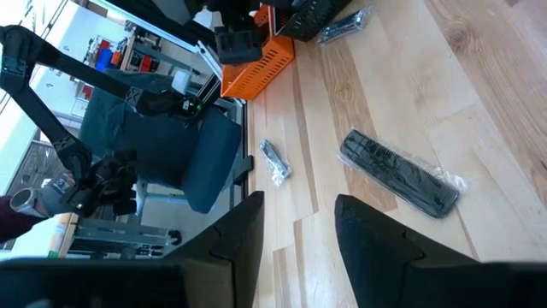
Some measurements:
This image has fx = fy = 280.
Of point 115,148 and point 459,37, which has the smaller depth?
Point 459,37.
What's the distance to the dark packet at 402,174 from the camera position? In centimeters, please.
23.9 cm.
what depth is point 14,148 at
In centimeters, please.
307.6 cm.
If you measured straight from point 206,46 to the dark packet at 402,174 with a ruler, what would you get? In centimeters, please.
45.3 cm.
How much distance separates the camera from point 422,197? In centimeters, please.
22.0 cm.
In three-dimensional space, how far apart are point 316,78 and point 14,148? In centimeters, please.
400.7 cm.
